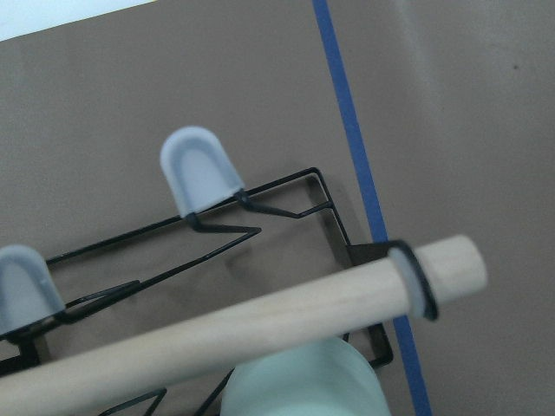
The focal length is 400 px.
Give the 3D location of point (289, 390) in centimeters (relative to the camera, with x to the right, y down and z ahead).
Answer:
(0.4, 6.0, 13.4)

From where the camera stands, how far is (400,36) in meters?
0.287

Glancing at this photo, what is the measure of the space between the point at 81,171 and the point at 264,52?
0.522ft

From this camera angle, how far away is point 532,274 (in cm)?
26.1

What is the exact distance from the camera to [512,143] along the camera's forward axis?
0.272m

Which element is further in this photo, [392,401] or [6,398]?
[392,401]

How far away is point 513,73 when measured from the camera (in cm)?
27.8

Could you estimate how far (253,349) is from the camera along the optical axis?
0.094 metres

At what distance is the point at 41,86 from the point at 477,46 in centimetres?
32.1

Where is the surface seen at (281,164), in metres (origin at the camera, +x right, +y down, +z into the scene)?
(0.003, -0.032, 0.282)

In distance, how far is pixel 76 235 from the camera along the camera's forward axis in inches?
11.33

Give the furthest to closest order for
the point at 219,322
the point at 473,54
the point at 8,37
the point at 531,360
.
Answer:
1. the point at 8,37
2. the point at 473,54
3. the point at 531,360
4. the point at 219,322

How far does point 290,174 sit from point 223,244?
0.221 feet

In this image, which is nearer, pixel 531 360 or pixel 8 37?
pixel 531 360

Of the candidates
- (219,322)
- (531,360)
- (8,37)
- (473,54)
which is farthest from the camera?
(8,37)

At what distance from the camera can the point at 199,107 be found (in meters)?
0.292

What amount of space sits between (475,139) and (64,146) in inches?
11.54

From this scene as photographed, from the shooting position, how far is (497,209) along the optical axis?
0.267m

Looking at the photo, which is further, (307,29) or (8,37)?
(8,37)

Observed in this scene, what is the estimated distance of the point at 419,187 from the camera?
0.896 ft

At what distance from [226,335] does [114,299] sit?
8.31 inches

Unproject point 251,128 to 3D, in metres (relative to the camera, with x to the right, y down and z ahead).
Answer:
(-0.019, -0.058, 0.287)

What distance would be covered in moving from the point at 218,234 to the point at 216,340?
188mm
